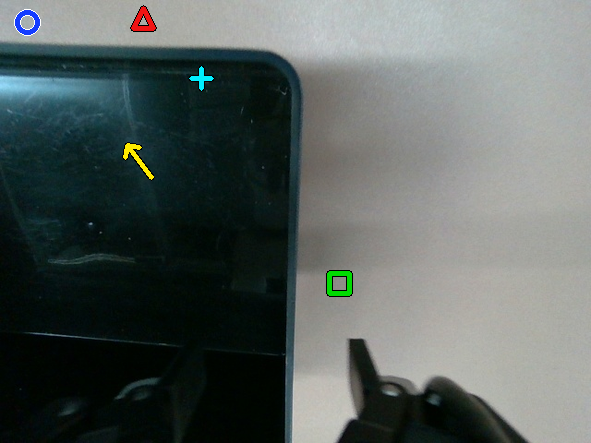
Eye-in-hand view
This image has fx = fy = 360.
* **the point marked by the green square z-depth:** 276 mm
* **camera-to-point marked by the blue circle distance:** 217 mm
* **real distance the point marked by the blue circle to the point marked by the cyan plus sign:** 110 mm
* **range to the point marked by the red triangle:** 210 mm
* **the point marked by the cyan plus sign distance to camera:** 219 mm
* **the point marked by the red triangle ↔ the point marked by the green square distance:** 219 mm
